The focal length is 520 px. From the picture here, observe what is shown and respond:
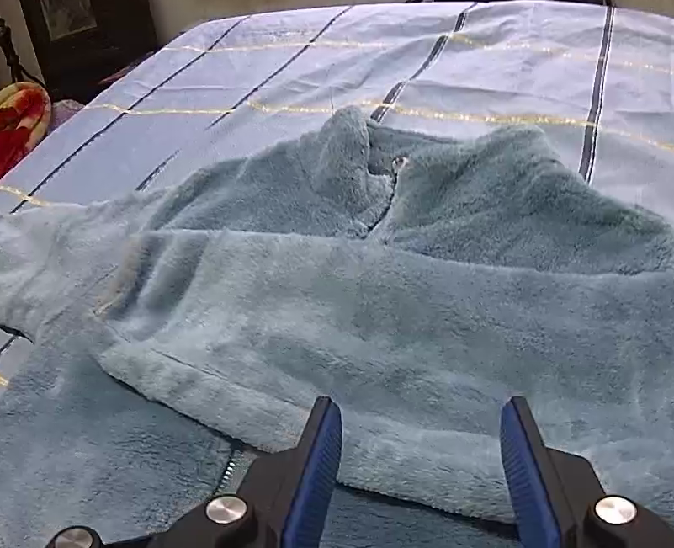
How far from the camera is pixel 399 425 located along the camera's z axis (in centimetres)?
17.8

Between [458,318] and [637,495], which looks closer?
[637,495]

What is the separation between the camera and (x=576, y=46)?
1.444 ft

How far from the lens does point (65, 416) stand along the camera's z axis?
23.5cm

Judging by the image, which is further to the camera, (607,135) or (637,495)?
(607,135)

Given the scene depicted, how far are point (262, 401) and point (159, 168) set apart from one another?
0.285 m

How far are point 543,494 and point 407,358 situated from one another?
0.117 meters

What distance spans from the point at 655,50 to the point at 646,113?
0.156 meters

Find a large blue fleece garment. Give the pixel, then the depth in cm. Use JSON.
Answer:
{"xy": [425, 307], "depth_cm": 21.0}

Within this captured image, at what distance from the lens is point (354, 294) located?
22.3cm

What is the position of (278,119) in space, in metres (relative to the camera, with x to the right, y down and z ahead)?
(-0.053, -0.133, 0.433)

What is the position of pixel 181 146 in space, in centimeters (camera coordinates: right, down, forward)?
(-14.2, -11.2, 44.1)

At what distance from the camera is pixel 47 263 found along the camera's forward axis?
33.3cm

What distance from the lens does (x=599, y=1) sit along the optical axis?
1.020 metres

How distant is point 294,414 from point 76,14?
1915 mm

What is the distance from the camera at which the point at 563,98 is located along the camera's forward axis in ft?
1.213

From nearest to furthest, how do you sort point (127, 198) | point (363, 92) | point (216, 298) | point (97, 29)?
point (216, 298)
point (127, 198)
point (363, 92)
point (97, 29)

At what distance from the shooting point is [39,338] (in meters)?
0.275
